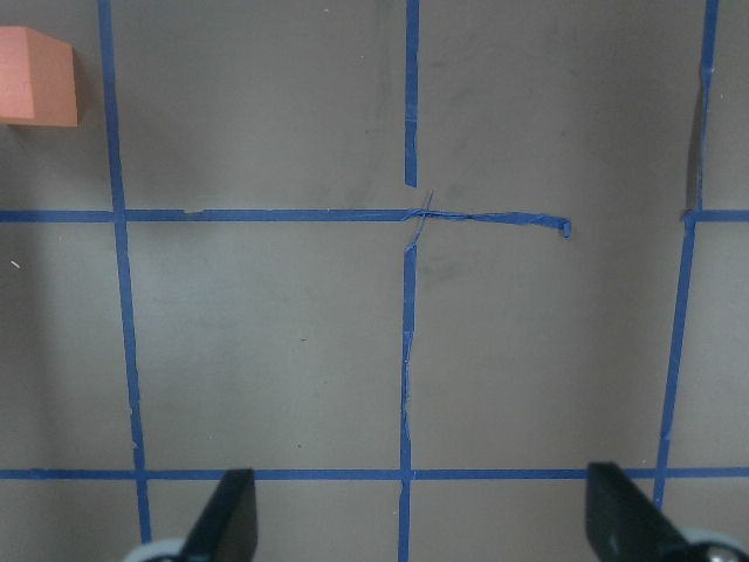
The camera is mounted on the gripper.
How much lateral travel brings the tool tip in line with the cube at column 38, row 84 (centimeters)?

25.6 left

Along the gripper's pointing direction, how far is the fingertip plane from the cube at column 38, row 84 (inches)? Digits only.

9.8

